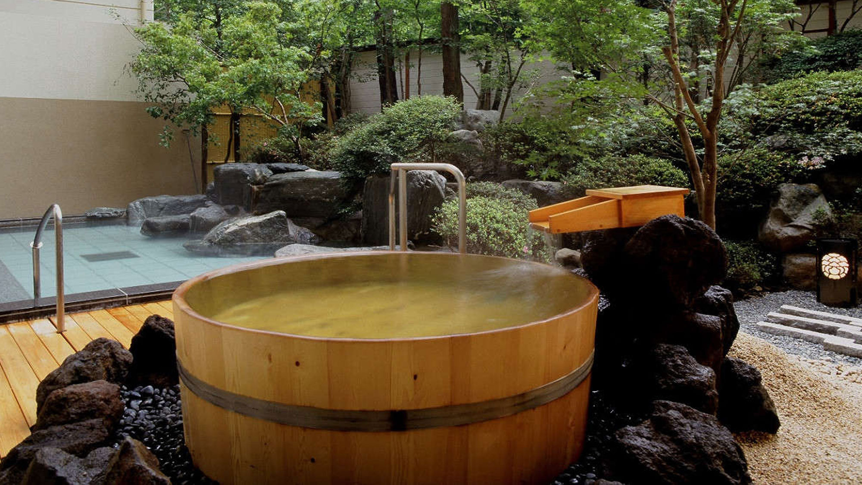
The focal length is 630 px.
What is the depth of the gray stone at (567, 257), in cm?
538.7
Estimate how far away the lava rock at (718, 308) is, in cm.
267.4
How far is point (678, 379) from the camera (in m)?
2.232
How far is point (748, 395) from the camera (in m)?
2.494
